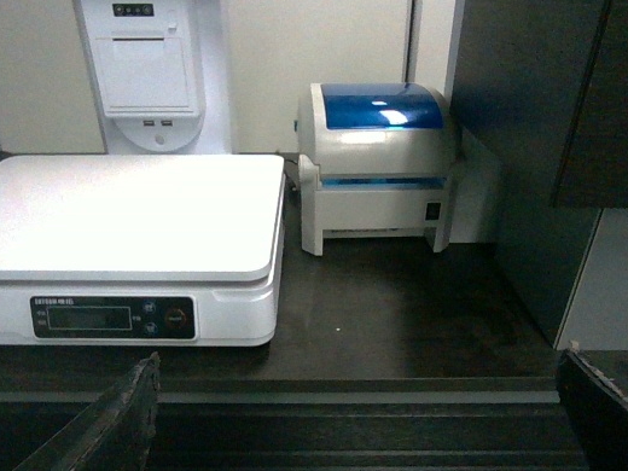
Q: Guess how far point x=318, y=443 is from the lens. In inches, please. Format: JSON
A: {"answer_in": 16.5}
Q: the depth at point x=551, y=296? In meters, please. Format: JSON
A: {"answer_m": 0.425}
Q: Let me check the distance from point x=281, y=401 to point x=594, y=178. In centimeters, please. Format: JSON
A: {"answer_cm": 28.0}
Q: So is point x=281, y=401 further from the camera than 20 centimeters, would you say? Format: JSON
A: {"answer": true}
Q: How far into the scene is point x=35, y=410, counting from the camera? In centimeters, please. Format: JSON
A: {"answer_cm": 39.6}
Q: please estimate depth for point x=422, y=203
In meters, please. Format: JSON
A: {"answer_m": 0.539}
